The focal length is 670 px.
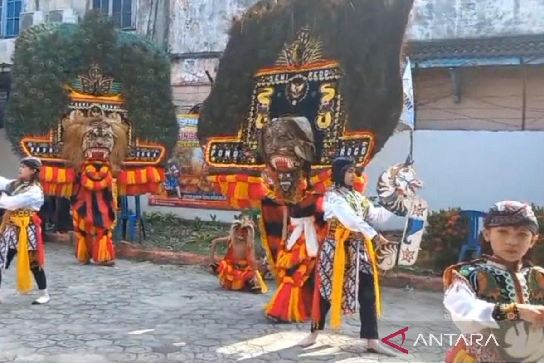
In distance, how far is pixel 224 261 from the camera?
717cm

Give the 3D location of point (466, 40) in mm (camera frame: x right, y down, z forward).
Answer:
(3249, -2356, 11188)

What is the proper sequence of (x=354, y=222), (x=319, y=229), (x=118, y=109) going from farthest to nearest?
(x=118, y=109) > (x=319, y=229) > (x=354, y=222)

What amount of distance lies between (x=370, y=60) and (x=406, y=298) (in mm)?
2813

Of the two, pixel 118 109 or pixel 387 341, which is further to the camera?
pixel 118 109

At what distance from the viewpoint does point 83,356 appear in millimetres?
4641

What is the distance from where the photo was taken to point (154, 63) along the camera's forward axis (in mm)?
9234

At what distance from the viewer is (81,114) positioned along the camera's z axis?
8680 mm

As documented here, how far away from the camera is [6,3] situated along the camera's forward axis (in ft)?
48.6

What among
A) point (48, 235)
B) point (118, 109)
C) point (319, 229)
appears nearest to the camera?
point (319, 229)

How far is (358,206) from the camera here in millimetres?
4695

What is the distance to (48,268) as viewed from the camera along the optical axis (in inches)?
329

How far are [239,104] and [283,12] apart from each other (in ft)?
3.01

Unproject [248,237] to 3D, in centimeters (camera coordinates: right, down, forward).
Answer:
(-24, 58, 699)

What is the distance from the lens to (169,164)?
12.1m

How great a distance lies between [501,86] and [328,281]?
7.02 metres

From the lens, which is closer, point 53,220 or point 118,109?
point 118,109

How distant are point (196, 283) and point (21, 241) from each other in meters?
2.22

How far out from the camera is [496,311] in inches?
96.9

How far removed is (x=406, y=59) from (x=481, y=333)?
13.4 ft

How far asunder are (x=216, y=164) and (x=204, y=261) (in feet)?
9.96

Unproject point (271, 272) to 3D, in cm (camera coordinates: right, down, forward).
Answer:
(-1, 100, 738)
